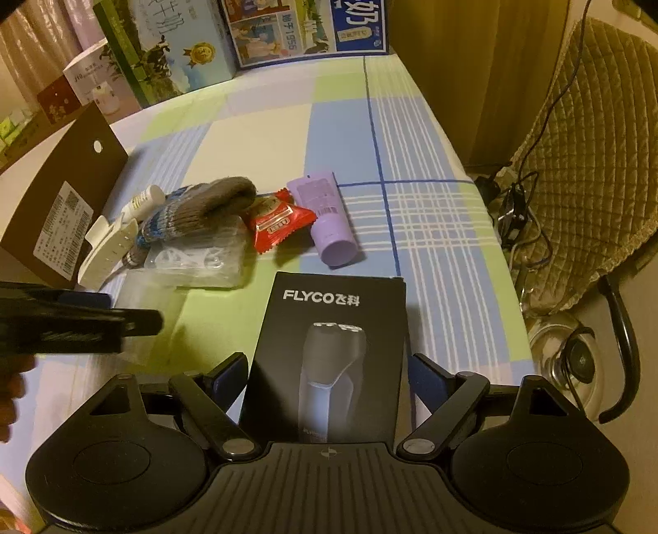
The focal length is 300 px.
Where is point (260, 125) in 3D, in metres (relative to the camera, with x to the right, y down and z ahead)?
(-0.086, -0.202, 0.347)

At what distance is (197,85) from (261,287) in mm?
462

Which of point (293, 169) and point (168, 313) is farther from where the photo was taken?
point (293, 169)

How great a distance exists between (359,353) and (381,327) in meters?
0.015

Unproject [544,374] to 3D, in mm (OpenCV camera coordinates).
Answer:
(266, 110, 299)

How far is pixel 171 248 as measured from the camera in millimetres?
231

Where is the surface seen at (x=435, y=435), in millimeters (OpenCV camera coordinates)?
(24, 34, 61)

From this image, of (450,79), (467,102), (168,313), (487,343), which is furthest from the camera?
(467,102)

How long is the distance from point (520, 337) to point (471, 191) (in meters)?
0.144

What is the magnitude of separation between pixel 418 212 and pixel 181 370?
22.9cm

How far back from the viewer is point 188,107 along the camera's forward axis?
414mm

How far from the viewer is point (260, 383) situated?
0.130 metres

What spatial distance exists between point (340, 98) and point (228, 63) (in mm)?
247

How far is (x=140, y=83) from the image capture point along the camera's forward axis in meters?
0.403

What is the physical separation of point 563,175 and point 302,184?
603 mm

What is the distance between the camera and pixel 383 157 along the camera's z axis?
0.288 meters

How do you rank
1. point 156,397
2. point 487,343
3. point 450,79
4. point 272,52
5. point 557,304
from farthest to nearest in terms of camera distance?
1. point 450,79
2. point 557,304
3. point 272,52
4. point 487,343
5. point 156,397

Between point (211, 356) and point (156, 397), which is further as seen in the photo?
point (211, 356)

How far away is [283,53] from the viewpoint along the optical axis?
0.432 metres

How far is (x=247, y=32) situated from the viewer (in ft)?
1.274

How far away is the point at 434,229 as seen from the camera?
240mm

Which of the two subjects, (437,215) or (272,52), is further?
(272,52)

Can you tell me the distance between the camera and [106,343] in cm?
13.2
